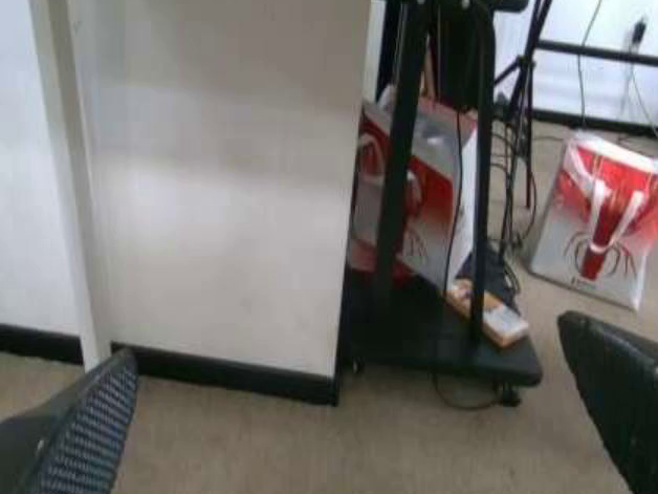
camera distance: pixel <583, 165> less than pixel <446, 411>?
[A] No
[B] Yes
A
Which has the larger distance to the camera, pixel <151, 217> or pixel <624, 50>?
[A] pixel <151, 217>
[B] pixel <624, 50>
B
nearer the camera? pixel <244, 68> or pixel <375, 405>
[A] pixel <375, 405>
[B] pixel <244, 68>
B
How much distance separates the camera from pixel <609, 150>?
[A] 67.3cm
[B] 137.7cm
B
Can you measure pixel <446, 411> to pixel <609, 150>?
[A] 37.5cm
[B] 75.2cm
B
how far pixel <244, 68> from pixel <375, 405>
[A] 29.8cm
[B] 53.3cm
B
